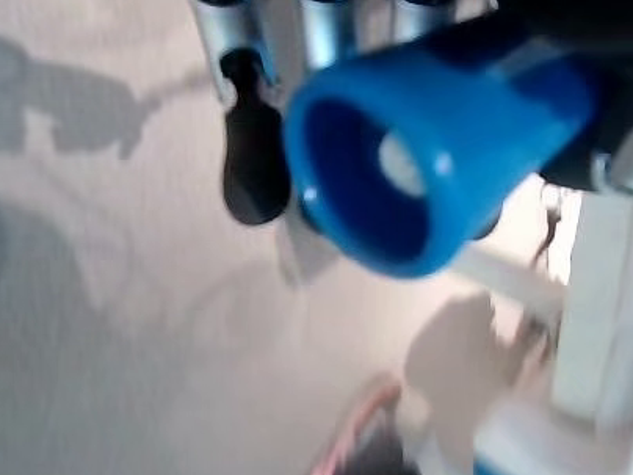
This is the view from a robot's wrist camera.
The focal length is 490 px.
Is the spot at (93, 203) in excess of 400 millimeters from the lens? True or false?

True

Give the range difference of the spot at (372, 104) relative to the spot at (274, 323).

Around -654 millimeters

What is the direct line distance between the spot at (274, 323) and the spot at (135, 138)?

Around 312 millimeters

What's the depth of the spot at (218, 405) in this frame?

Around 710 millimeters

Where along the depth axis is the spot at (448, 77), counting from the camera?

Around 82 millimeters

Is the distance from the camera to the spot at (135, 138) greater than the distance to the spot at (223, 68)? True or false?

True

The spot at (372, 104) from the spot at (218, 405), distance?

Around 699 millimeters

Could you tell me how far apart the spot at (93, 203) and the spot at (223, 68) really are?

Around 475 millimeters

